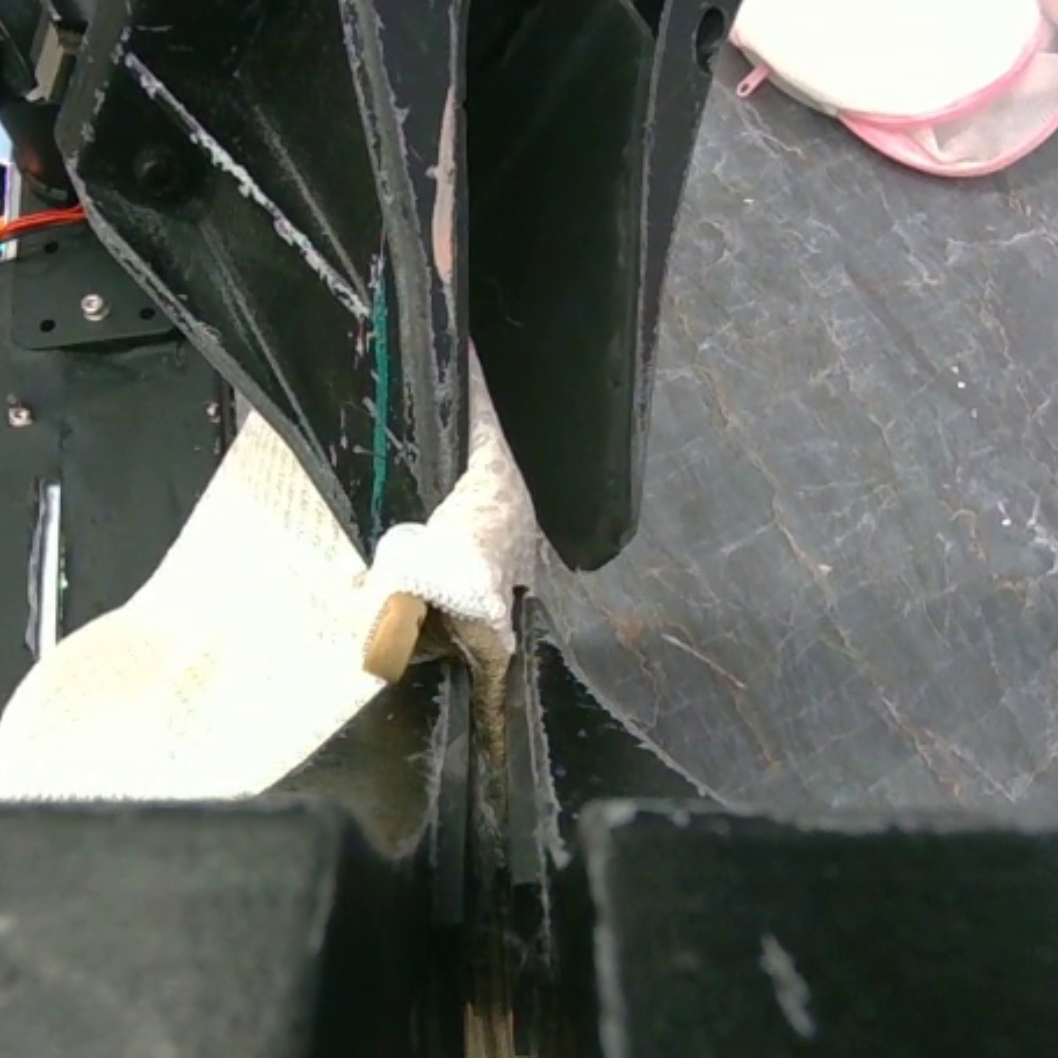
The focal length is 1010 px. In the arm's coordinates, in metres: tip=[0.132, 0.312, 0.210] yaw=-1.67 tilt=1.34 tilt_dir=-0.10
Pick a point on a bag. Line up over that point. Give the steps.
Bag: at (465, 553)
Spot straight below the gripper: (493, 819)
Gap right in the picture ≈ -0.003 m
Gap up in the picture ≈ -0.003 m
Picture right, in the arm's axes = (cos(yaw), sin(yaw)) = (cos(-1.67), sin(-1.67)) = (-0.099, -0.995)
Picture up, in the arm's axes = (-sin(yaw), cos(yaw)) = (0.995, -0.099)
Move = gap right × picture right + gap up × picture up = -0.003 × (-0.099, -0.995) + (-0.003) × (0.995, -0.099) = (-0.003, 0.003) m
New position = tip + move = (0.132, 0.312) + (-0.003, 0.003) = (0.129, 0.315) m
Distance to move = √((-0.003)² + 0.003²) = 0.004 m
Lined up to begin with (within 0.02 m)? 0.004 < 0.02, so yes
